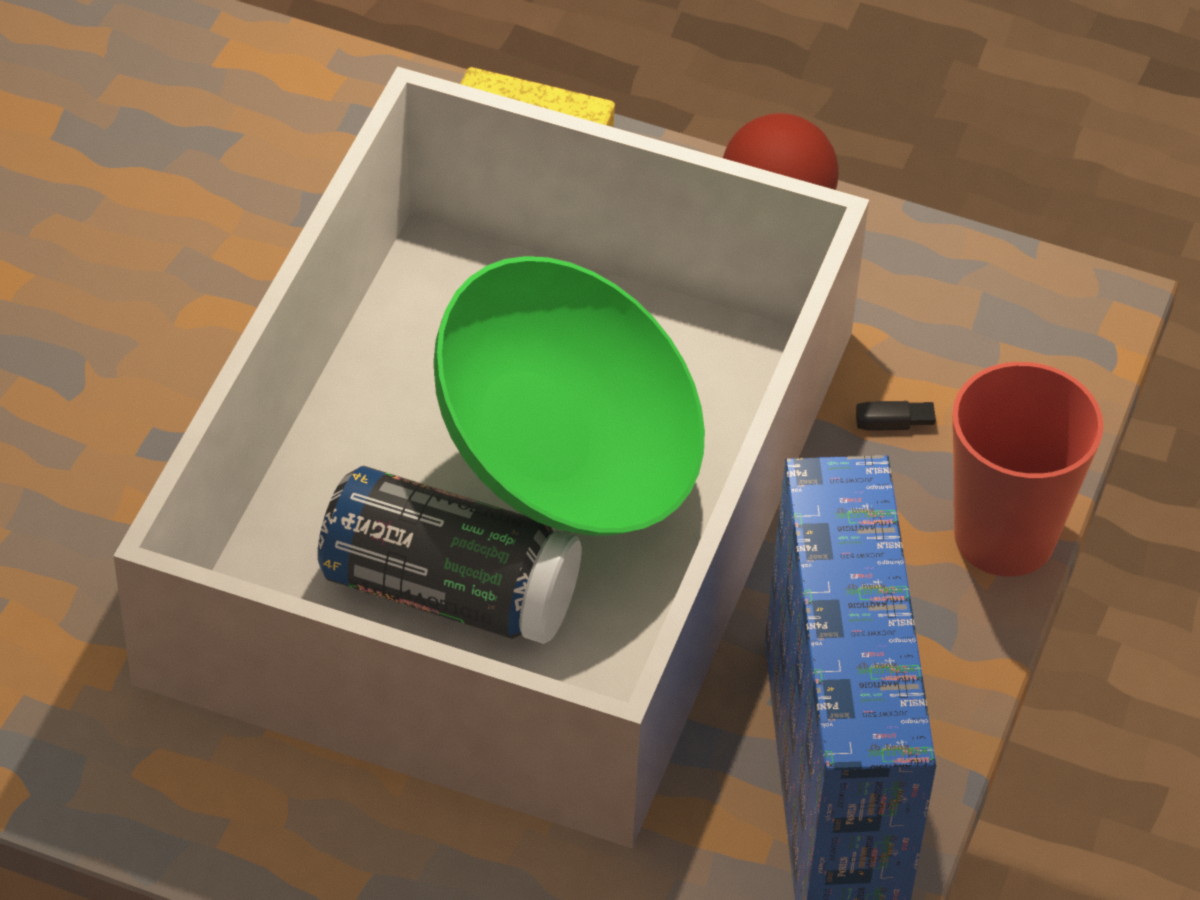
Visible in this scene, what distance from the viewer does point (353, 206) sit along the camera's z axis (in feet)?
6.57

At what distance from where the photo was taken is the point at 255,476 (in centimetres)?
197.0

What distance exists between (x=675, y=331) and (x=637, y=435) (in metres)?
0.12

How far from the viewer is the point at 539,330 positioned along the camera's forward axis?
1971 millimetres

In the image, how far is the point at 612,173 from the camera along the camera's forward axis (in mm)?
2028

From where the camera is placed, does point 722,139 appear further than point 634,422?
Yes

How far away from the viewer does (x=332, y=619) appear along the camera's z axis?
5.835 feet

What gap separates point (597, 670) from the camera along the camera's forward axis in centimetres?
190.6

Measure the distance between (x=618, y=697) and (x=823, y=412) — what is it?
0.813 feet

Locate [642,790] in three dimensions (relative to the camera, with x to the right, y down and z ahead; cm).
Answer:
(2.3, 18.3, 181.2)

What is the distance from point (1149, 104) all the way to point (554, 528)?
4.859 feet

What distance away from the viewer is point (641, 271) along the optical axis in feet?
6.84

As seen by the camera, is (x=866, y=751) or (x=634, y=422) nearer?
(x=866, y=751)

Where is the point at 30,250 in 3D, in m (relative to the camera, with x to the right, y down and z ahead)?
(-0.356, -0.125, 2.099)

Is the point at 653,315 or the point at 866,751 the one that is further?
the point at 653,315

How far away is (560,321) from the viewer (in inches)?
77.75

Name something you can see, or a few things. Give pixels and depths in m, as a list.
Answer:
- plug (894, 415): 2.018 m
- bowl (567, 397): 1.969 m

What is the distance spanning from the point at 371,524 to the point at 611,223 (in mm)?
286
